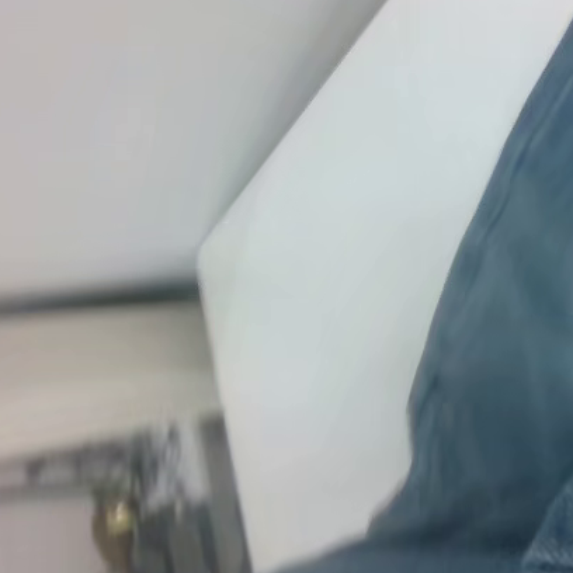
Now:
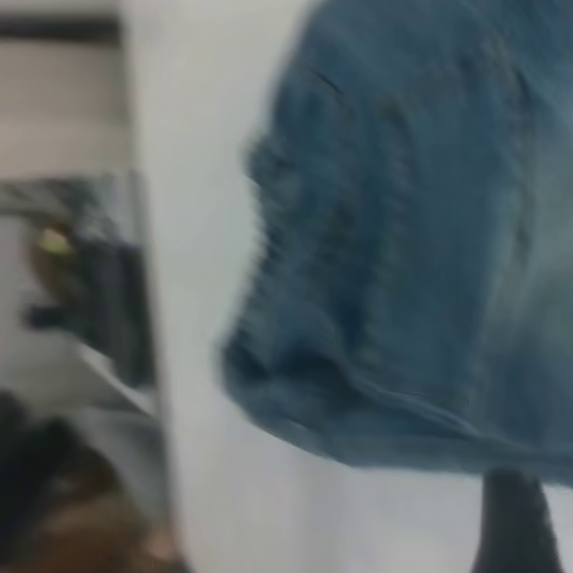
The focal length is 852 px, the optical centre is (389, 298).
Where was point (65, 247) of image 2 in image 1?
[135, 518]
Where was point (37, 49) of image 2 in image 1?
[133, 320]
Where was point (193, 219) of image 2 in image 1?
[282, 432]
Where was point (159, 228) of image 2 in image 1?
[248, 452]
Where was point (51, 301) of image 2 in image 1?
out of view
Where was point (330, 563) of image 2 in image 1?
out of view
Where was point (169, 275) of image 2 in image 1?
[260, 493]
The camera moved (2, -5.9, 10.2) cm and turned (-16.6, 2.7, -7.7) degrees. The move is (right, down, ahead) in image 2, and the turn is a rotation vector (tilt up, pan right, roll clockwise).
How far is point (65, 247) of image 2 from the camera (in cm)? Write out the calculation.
In image 1: (135, 518)
Lens distortion: small
Without the rotation = (135, 518) rotated by (16.6, -2.7, 7.7) degrees = (87, 231)
Disparity in x = 87 - 65 = 22 px
Pixels from centre = 87 - 389 = -302 px
Depth = (focal length * move right - pixels from centre * move ahead) / disparity = (852 * 2 - (-302) * 10.2) / 22 = (1704 - (-3080.4)) / 22 = 4784.4 / 22 = 217.5 cm
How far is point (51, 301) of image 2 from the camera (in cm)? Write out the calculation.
In image 1: out of view, so can't triangulate
Depth by eye ≈ 247.0 cm
